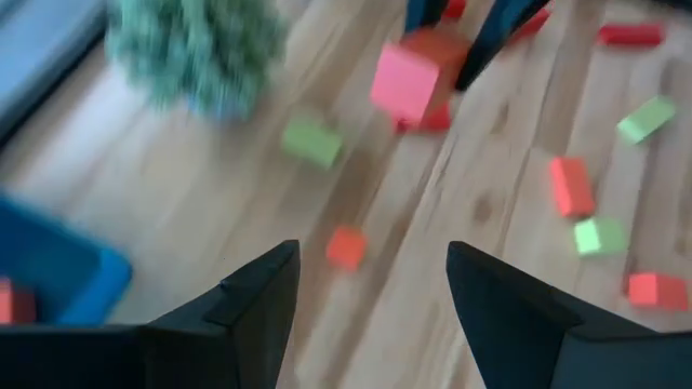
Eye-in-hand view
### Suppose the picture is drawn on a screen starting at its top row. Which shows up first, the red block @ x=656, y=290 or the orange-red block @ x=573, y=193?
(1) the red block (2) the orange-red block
(2)

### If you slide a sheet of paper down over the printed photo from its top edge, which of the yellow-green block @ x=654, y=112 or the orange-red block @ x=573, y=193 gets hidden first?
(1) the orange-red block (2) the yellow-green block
(2)

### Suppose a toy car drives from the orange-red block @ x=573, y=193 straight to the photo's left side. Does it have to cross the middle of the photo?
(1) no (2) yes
(2)

